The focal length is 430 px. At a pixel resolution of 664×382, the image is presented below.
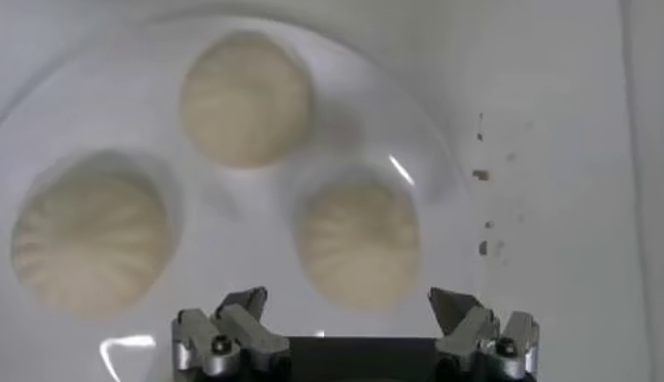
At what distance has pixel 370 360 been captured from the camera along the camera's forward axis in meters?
0.153

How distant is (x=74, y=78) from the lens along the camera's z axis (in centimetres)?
24.7

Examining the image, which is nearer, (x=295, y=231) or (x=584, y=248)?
(x=295, y=231)

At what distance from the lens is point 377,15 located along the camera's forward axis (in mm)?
319

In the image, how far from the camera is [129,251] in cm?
23.2

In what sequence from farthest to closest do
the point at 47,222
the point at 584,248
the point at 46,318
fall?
the point at 584,248, the point at 46,318, the point at 47,222

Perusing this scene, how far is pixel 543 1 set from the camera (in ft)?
1.162

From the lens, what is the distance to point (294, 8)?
30.4 centimetres

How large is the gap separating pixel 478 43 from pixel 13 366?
37.9cm

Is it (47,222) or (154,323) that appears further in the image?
(154,323)

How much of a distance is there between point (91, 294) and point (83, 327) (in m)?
0.049

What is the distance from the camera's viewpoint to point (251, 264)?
283 millimetres

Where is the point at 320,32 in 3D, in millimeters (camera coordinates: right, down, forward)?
(-8, -113, 307)

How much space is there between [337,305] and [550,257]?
0.177 meters

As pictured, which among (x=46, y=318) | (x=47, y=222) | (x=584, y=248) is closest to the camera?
(x=47, y=222)

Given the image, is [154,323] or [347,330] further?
[347,330]

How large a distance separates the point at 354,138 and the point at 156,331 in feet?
0.591

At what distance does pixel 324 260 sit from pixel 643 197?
0.281 meters

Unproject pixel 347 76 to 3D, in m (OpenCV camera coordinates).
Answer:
(0.010, -0.076, 0.287)

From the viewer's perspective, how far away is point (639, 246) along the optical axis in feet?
1.180

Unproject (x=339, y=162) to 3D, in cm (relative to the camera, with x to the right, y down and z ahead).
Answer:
(0.5, -2.0, 29.8)

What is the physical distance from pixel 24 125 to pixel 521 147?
33.9 centimetres

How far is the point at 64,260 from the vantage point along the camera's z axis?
8.57 inches
